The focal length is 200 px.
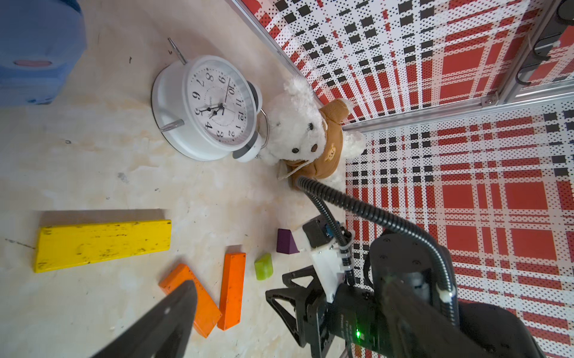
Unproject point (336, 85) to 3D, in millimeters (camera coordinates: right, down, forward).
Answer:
(139, -255, 596)

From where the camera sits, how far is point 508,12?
35.6 centimetres

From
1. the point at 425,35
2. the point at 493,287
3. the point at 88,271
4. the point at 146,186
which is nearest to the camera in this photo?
the point at 88,271

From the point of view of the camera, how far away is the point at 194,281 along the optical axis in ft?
0.764

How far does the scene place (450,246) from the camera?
594 millimetres

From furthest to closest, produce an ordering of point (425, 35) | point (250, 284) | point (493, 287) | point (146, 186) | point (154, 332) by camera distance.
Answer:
1. point (493, 287)
2. point (425, 35)
3. point (250, 284)
4. point (146, 186)
5. point (154, 332)

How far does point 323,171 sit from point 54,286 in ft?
1.276

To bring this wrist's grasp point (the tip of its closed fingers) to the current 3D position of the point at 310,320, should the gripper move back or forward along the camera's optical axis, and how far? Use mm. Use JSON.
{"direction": "forward", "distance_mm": 140}

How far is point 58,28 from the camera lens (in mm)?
101

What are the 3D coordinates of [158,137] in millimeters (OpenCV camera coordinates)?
(-143, -40, 220)

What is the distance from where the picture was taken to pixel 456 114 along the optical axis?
24.53 inches

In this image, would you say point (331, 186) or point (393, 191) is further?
point (393, 191)

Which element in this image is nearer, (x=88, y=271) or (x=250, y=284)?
(x=88, y=271)

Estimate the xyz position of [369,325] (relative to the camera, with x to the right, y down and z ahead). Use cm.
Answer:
(8.9, 15.5, 22.4)

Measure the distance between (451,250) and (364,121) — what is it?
47.4 cm

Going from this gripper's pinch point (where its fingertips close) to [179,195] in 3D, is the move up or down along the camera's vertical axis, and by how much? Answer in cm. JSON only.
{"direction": "up", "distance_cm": 3.0}

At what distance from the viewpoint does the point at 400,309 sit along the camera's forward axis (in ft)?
0.268

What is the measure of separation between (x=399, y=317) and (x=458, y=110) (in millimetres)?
755

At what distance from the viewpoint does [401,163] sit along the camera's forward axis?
702 mm

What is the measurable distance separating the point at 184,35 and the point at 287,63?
0.890ft

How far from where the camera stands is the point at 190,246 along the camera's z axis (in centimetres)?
24.4

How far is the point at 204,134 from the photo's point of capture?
20.9 centimetres

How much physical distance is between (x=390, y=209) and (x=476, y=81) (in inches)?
15.94

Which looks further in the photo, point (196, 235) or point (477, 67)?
point (477, 67)

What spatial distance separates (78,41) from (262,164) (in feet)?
0.873

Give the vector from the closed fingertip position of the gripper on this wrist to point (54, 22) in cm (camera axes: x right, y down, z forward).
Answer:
(-11.5, -12.1, 0.3)

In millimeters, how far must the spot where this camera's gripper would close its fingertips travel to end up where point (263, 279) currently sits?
265
